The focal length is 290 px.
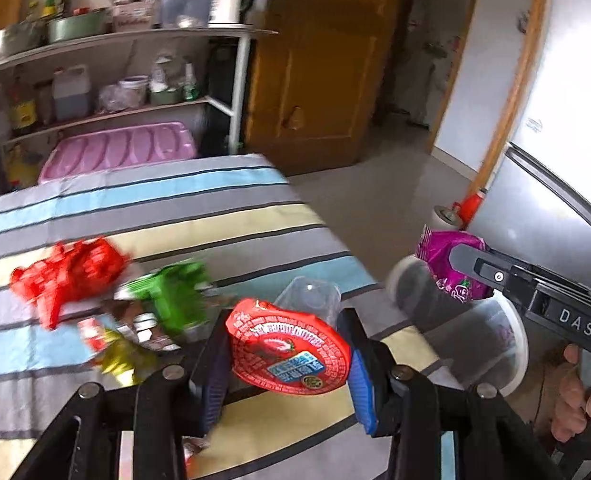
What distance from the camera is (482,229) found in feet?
2.40

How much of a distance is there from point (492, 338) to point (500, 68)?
2380mm

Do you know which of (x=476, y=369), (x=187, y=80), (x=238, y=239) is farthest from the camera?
(x=187, y=80)

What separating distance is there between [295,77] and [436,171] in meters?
1.49

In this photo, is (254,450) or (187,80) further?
(187,80)

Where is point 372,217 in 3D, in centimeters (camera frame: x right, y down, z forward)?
(36.7, -10.6, 135.8)

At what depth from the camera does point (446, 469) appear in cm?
14.7

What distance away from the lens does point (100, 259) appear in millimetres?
189

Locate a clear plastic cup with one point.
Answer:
[310,297]

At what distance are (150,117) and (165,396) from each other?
1.28m

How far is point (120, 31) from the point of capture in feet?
2.18

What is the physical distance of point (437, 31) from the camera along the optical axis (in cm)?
259.9

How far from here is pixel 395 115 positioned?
2936mm

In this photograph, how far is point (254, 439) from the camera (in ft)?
0.52

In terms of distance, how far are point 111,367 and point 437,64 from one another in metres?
4.07

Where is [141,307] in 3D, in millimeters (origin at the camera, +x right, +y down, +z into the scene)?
(-107, 47, 181)

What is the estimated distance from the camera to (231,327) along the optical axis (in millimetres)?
97

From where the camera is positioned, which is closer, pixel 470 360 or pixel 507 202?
pixel 470 360
